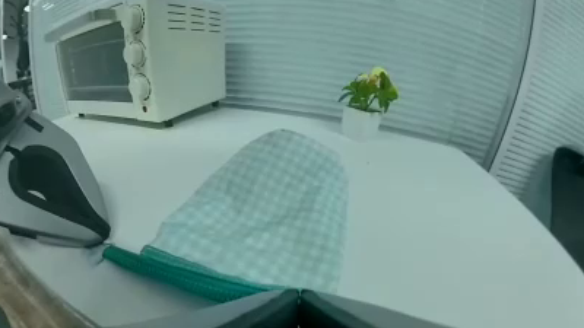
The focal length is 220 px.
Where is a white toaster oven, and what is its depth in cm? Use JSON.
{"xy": [136, 53], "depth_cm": 29.6}
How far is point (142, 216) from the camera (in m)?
0.19
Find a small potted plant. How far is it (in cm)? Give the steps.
Location: (367, 95)
Edges: (345, 133), (385, 70)
Span in the image = √((385 - 345)² + (133 - 70)²) = 75 px
Actual span ≈ 15.2 cm
Depth = focal length · actual span / span in the image = 220 · 15.2 / 75 = 44.6 cm
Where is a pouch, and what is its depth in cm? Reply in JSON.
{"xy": [267, 200], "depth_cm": 20.7}
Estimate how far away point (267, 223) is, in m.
0.19
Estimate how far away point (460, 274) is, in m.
0.17
